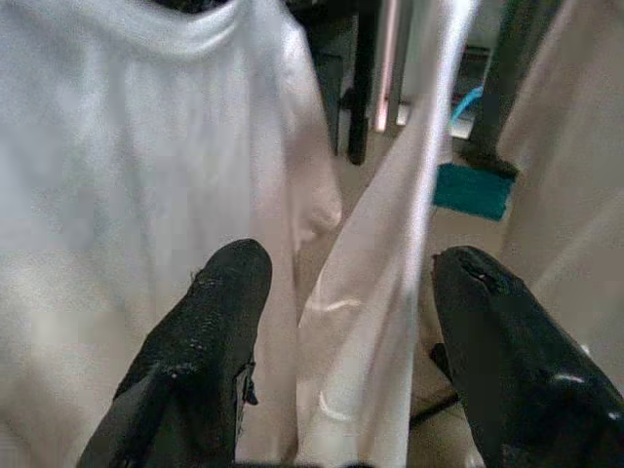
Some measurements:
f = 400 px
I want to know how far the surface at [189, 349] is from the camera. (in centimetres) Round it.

6 cm

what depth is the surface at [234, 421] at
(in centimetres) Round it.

7 cm

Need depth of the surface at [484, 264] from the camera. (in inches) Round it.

3 in

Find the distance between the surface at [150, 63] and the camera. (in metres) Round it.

0.20 m

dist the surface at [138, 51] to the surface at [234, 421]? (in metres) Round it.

0.18 m

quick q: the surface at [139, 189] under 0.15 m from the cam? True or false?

false

